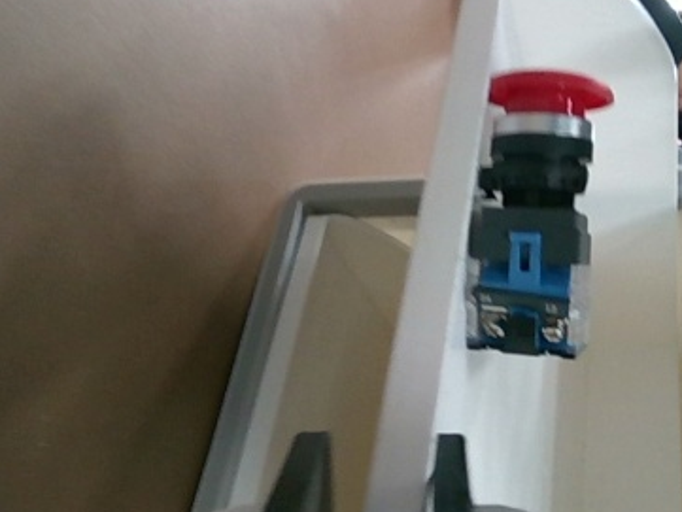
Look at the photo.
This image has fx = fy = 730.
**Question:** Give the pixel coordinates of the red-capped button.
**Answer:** (535, 231)

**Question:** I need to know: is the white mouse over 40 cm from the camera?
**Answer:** There isn't a white mouse in this view.

